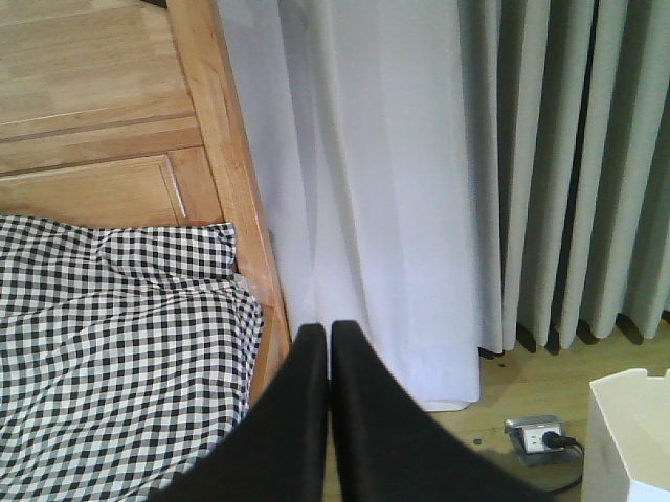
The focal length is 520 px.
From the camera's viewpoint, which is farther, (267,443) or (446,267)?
(446,267)

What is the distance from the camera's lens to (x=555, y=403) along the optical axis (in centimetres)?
122.7

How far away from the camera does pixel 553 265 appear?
1.215m

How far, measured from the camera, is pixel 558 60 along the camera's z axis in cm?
102.1

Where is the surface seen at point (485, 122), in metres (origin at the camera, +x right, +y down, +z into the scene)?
(0.318, -0.211, 1.037)

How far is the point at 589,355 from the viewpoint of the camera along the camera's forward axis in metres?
1.340

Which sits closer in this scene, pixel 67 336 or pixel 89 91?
pixel 67 336

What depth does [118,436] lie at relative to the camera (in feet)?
2.113

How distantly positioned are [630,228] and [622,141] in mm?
210

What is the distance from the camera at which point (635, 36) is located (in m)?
1.005

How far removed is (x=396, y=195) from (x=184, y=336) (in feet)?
1.558

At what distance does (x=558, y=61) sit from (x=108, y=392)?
0.976m

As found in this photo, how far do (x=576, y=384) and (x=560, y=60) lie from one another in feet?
2.486

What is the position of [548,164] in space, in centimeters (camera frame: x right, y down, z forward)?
(47.8, -13.8, 112.4)

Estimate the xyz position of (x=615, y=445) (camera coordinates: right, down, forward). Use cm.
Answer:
(33.4, 24.9, 60.7)

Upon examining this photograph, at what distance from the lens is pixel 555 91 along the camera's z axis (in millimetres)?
1049

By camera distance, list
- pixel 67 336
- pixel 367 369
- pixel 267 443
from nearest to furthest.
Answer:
pixel 267 443
pixel 367 369
pixel 67 336

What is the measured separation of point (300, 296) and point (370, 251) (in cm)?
18.4

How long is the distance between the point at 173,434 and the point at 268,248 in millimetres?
418

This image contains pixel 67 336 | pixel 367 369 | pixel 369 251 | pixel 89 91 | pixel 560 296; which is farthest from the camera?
pixel 560 296

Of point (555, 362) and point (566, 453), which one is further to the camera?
point (555, 362)

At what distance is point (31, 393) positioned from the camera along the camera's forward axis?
727 millimetres

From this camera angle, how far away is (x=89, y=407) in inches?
27.39
